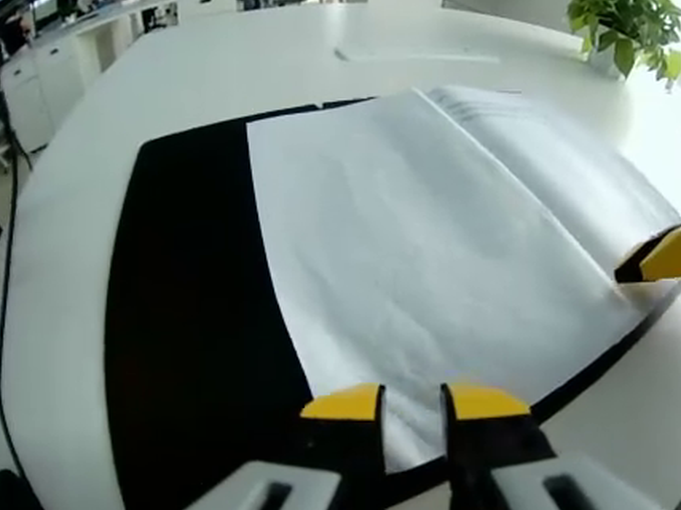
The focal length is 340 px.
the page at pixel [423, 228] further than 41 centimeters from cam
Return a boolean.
false
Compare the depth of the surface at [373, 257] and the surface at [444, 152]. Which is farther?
the surface at [444, 152]
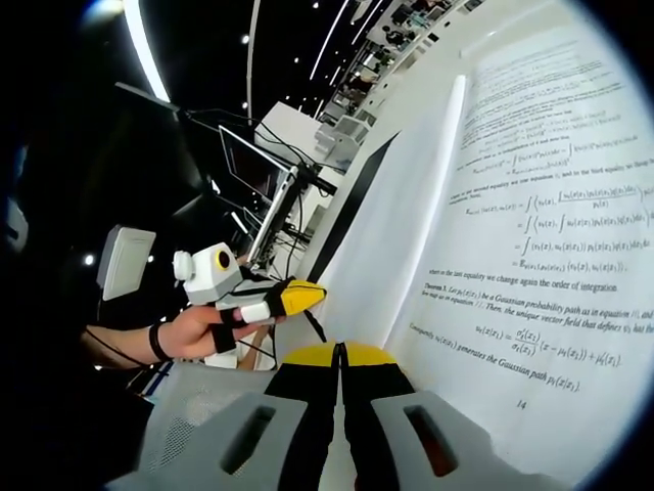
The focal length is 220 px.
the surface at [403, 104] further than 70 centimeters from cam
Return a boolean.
false
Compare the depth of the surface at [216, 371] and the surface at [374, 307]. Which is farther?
the surface at [216, 371]
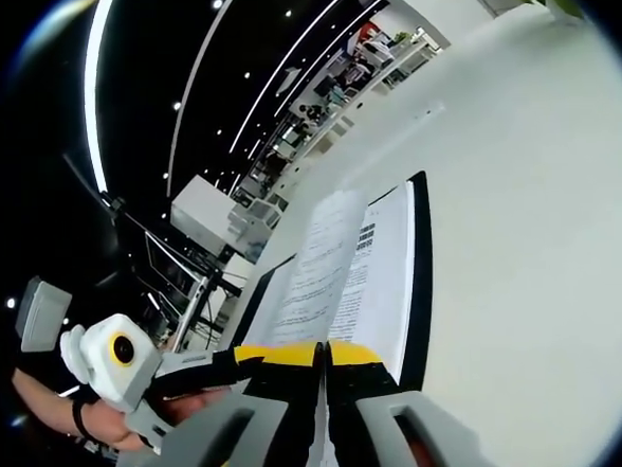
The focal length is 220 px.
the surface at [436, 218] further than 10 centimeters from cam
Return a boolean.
true
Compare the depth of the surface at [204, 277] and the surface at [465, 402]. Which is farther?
the surface at [204, 277]
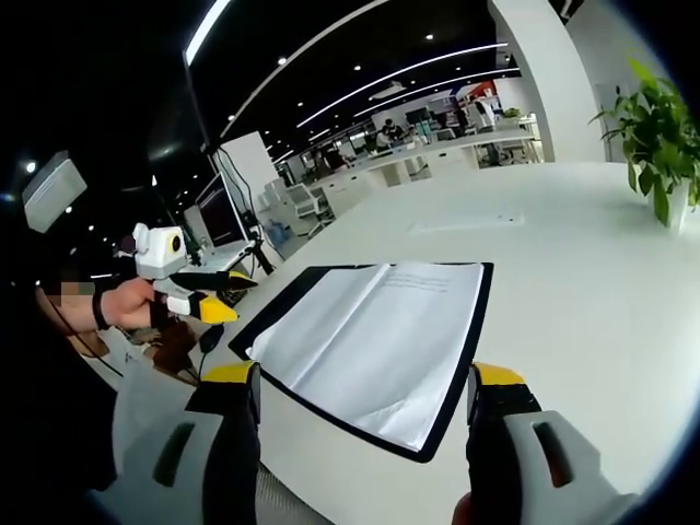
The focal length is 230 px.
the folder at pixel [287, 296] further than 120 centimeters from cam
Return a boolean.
false
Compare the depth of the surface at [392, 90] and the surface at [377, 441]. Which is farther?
the surface at [392, 90]
